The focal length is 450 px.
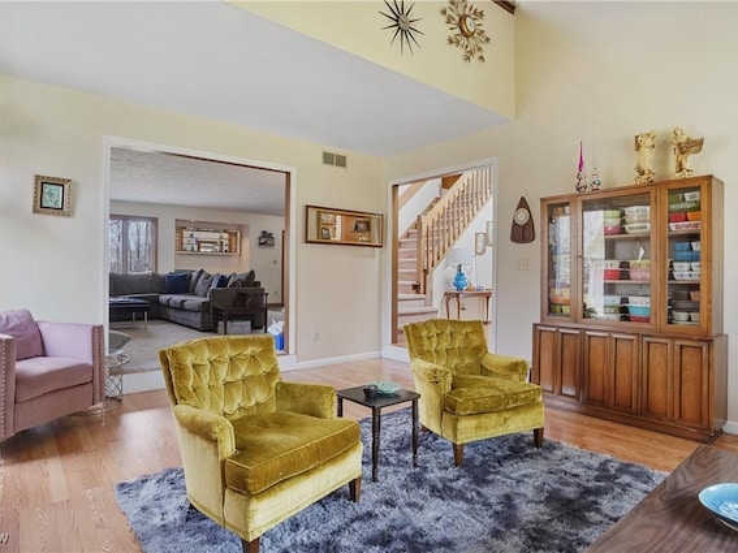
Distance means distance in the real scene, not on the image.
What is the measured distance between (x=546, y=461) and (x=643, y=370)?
1.24 m

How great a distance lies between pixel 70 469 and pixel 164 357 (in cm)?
118

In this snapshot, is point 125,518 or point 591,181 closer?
point 125,518

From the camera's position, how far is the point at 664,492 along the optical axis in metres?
1.61

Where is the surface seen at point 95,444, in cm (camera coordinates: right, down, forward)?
(-179, 110, 286)

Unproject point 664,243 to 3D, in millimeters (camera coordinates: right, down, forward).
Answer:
(2124, -234, 3298)

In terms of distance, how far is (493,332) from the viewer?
15.3 feet

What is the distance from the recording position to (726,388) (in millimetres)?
3300

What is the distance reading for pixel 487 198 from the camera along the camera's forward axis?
8.61 m

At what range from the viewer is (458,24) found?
12.7ft

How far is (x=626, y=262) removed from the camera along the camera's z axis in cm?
361

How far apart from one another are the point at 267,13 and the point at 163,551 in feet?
9.16

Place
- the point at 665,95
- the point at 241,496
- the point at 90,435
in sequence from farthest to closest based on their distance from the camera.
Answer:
the point at 665,95 > the point at 90,435 > the point at 241,496

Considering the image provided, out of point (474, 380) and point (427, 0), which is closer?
point (474, 380)

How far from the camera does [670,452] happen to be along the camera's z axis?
2911 mm

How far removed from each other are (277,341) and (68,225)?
253cm

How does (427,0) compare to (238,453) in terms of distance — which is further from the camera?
(427,0)

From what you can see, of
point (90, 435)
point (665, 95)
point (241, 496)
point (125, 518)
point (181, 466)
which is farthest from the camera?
point (665, 95)

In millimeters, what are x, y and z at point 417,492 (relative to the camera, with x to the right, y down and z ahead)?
(241, 1091, 2264)

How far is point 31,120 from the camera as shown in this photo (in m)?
3.47

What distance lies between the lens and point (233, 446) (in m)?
1.74

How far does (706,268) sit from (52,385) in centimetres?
441

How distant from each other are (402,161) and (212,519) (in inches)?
185
